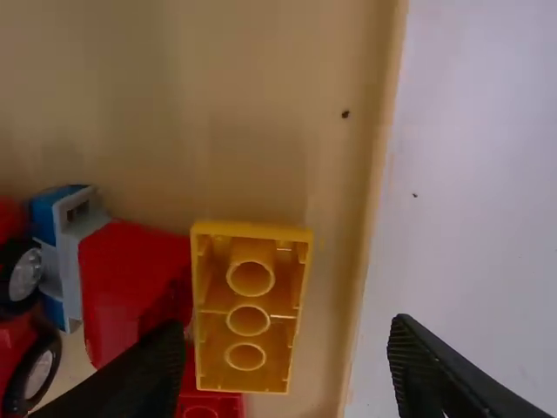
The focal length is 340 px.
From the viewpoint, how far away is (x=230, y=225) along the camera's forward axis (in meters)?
0.095

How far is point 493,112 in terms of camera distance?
10.1cm

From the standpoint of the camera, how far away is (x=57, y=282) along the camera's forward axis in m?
0.100

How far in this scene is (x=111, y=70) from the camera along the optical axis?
0.093 metres

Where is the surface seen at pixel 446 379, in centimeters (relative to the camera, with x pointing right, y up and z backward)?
(3.0, -3.1, -6.3)

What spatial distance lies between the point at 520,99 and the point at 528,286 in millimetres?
74

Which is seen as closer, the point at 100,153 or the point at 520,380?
the point at 100,153

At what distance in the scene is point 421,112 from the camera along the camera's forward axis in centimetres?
10.1

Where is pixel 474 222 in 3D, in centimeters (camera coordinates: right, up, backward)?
(6.6, -0.4, -11.8)

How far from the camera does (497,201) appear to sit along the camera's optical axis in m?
0.114

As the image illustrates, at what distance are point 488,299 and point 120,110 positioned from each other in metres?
0.148

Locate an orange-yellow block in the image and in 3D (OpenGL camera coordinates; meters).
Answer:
[248,319], at (-0.012, -0.033, -0.106)

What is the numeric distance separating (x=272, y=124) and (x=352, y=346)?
10.0 centimetres

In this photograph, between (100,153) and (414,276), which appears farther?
(414,276)

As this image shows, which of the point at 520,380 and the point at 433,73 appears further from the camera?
the point at 520,380

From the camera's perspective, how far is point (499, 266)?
12.7 cm

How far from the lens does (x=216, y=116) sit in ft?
0.324

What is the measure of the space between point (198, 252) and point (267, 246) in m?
0.019
